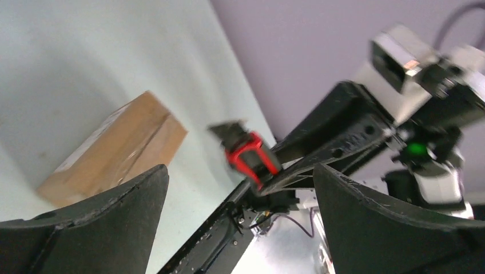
Q: does the tool need to go right to center on the box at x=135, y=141
Return a boolean.
A: False
Q: Compute the distance along the gripper's forward axis from the finger tips to the box. A rough figure will do. Don't use digits.
A: Thirteen centimetres
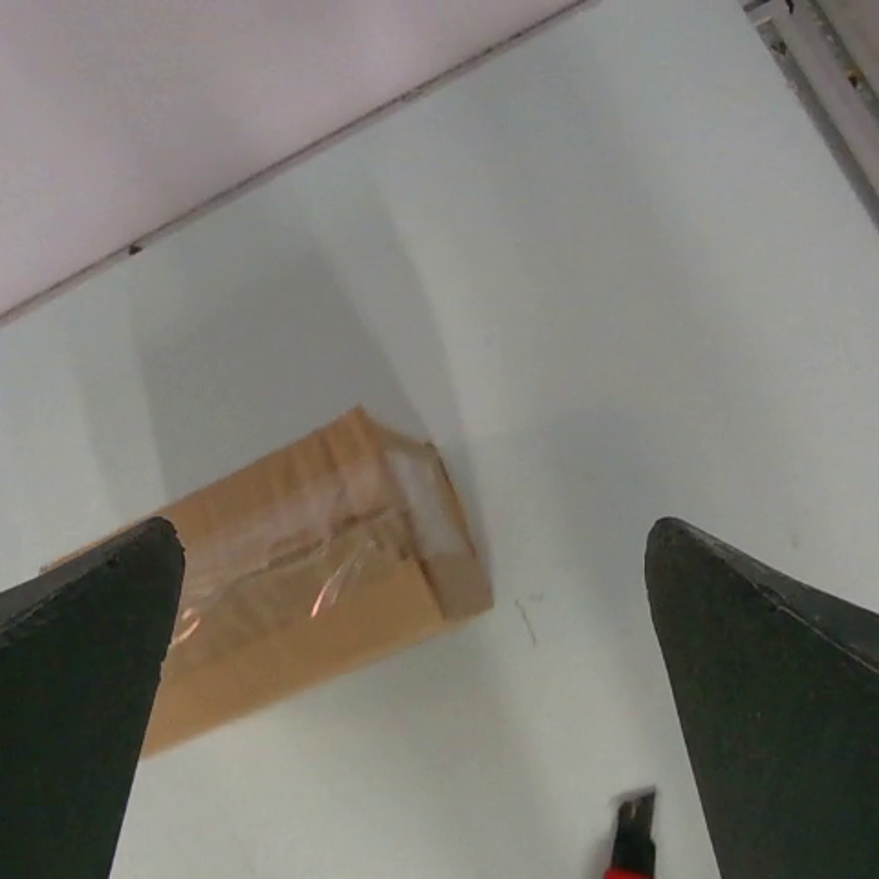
Q: does the tool need to go right to center on the box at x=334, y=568
Return a boolean.
A: False
Q: Compute the distance along the gripper's forward axis from the finger tips to the box. A rough figure will do. Don't use digits.
A: Eight centimetres
